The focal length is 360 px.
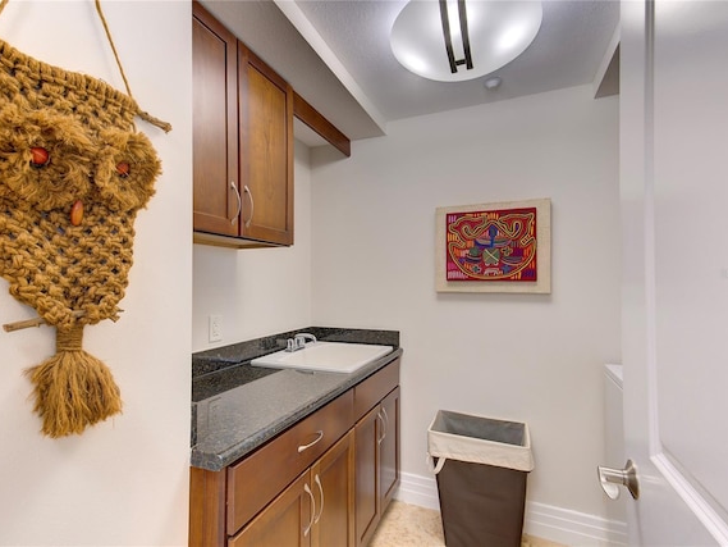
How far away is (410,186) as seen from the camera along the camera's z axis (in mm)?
2272

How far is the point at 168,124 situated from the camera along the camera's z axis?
0.81m

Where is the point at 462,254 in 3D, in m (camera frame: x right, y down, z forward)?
(0.57, -0.11, 2.11)

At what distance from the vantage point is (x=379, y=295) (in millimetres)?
2327

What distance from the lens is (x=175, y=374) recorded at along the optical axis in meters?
0.84

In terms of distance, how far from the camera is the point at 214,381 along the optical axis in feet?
4.95

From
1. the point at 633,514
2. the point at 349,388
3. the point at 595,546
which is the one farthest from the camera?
the point at 595,546

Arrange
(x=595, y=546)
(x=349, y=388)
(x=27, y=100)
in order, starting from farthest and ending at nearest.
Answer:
1. (x=595, y=546)
2. (x=349, y=388)
3. (x=27, y=100)

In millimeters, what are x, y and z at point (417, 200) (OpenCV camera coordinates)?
(330, -452, 2249)

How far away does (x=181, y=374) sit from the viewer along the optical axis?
0.86 metres

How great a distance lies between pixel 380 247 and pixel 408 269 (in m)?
0.23

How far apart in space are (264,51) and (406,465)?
7.65 feet

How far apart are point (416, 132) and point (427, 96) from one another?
0.86 feet

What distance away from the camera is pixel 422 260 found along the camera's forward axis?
2230mm

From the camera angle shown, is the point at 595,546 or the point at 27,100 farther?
the point at 595,546

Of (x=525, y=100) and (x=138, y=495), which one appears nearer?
(x=138, y=495)

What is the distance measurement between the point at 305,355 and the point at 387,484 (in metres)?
0.83

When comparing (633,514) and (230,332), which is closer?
(633,514)

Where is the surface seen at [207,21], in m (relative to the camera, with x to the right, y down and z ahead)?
(-0.55, -0.88, 1.26)

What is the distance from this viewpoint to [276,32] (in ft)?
4.55

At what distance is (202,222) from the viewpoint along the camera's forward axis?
4.00 feet

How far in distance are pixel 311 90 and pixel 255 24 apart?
1.61ft

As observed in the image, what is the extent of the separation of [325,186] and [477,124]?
1.03 meters
